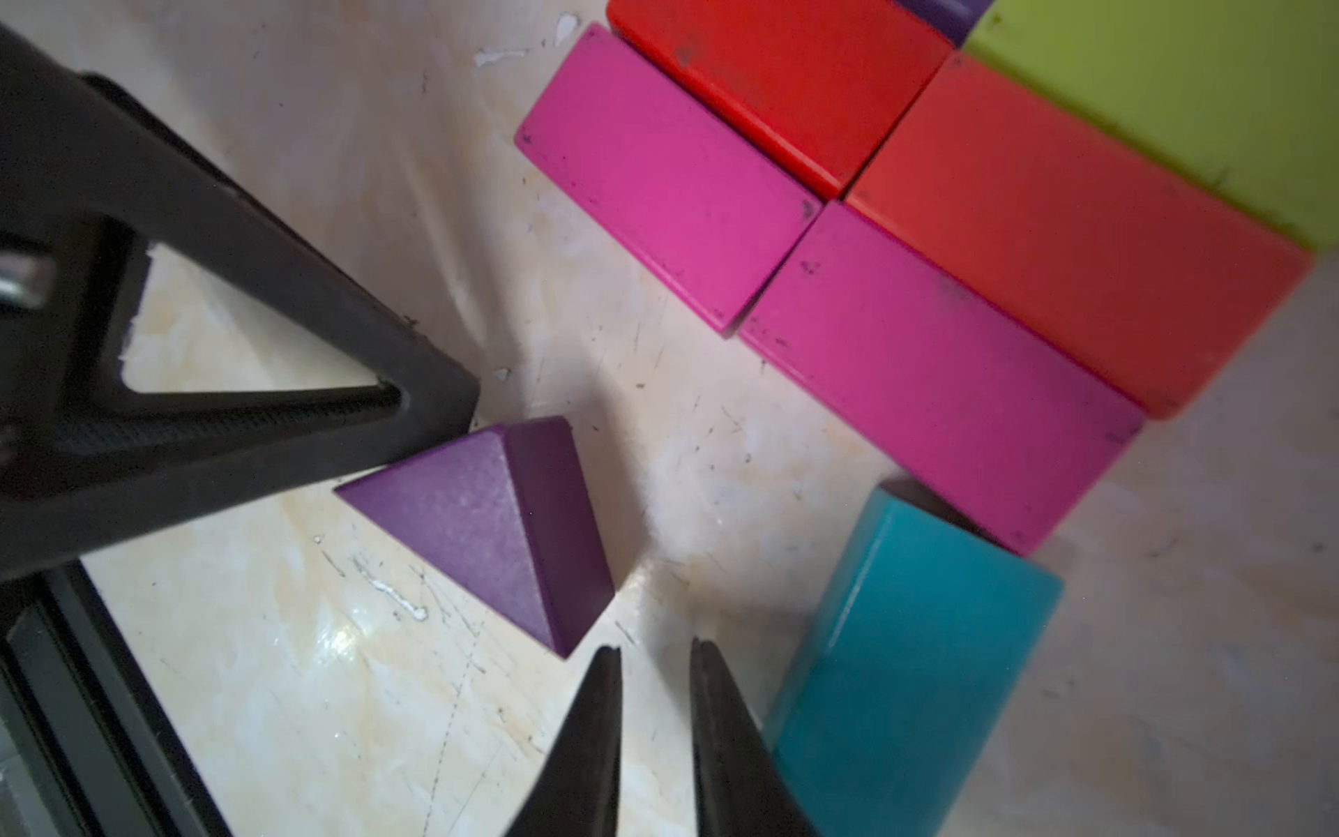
[request] Give the true size of the pink wooden block @ (685, 193) along its longest axis. Round it.
[reply] Judging from the image, the pink wooden block @ (685, 193) is about 0.06 m long.
[request] Say the depth of the red block @ (1132, 268). Round it.
[reply] The distance from the camera to the red block @ (1132, 268) is 0.08 m.
[request] how far away is the teal block @ (932, 617) from the pink wooden block @ (685, 193)
Round it.
[reply] From the pink wooden block @ (685, 193) to the teal block @ (932, 617) it is 0.09 m.
